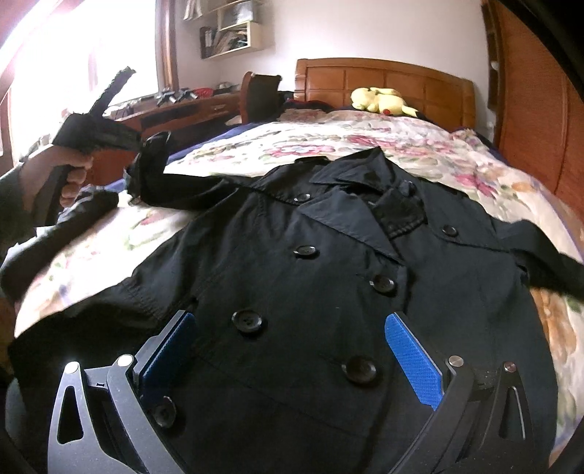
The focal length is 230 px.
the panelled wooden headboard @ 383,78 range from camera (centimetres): 122.8
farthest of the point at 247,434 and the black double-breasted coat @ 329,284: black double-breasted coat @ 329,284
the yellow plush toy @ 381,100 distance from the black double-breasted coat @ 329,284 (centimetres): 155.2
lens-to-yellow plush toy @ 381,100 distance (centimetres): 119.1
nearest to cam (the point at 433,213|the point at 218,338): point at 218,338
